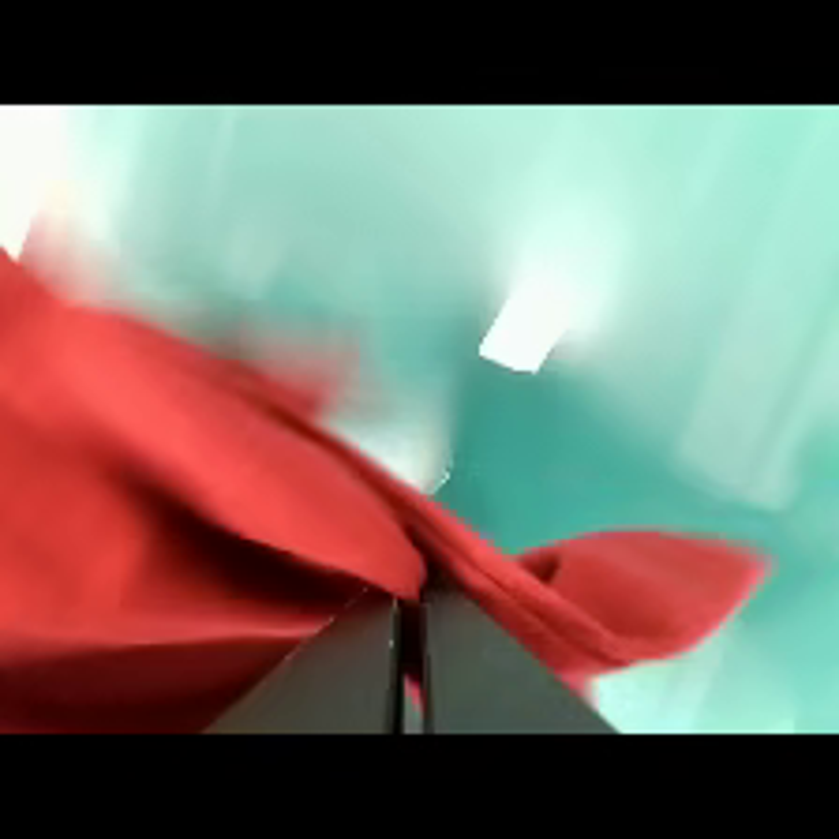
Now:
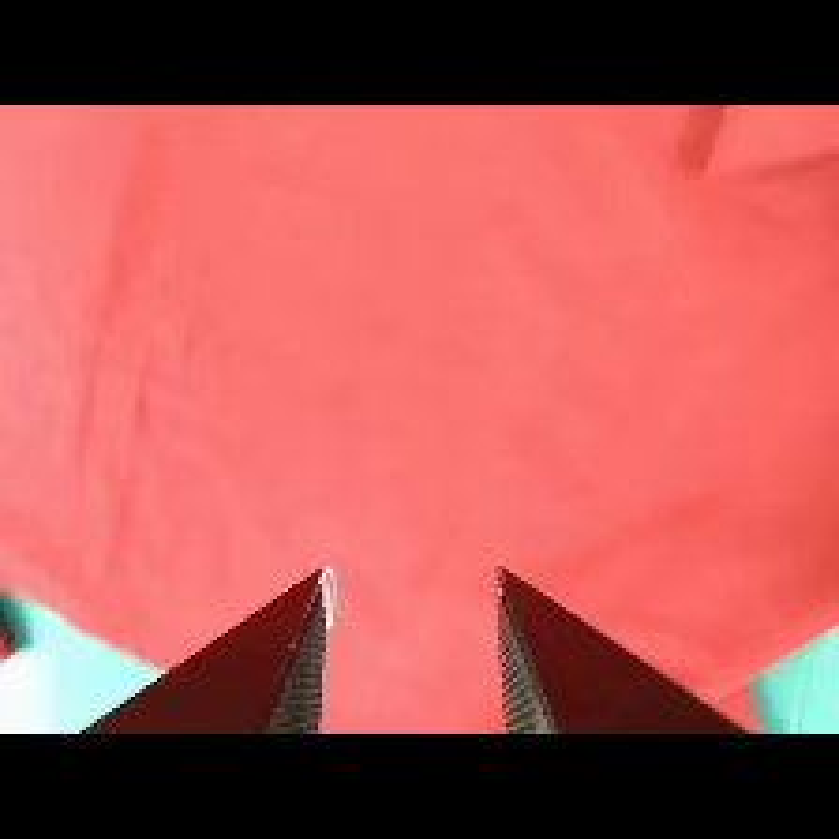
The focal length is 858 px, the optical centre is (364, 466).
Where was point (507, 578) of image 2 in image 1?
on the gripper
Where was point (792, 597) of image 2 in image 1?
out of view
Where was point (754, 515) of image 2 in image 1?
out of view
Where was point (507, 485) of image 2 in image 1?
out of view
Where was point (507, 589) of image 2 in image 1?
on the gripper
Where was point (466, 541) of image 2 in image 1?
out of view
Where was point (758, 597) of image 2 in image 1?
out of view
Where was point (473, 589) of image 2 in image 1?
out of view
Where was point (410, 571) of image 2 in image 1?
out of view
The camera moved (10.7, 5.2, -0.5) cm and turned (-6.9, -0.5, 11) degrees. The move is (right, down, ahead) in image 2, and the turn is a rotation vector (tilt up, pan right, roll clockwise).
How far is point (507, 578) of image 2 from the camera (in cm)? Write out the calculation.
Match in image 1: it moves with the camera, so can't triangulate
Estimated depth ≈ 15.8 cm
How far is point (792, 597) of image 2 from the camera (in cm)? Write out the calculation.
Match in image 1: out of view, so can't triangulate
Estimated depth ≈ 28.5 cm
